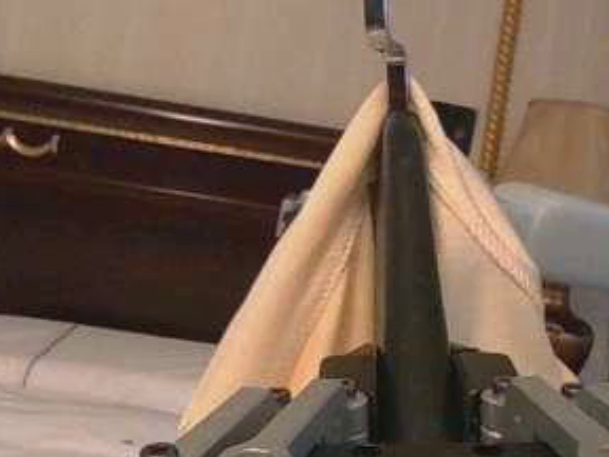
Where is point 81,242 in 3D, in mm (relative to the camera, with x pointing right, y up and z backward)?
(-507, -29, -1958)

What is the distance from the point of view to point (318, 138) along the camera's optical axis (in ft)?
6.35

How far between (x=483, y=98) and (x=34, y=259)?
111.7cm

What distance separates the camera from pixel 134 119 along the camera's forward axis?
1.94 meters

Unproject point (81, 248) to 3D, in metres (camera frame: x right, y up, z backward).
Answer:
(-0.507, -0.043, -1.958)

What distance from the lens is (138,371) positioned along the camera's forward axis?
1563 mm

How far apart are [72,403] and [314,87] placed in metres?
0.99

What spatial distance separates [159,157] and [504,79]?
2.753ft

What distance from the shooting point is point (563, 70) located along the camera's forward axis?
198.5cm

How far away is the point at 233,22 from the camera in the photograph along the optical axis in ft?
6.51

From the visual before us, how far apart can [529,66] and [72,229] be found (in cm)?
114.7

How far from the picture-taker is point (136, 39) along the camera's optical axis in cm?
198.7

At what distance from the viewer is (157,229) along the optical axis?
1953 millimetres

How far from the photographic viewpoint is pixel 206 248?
1.95 meters
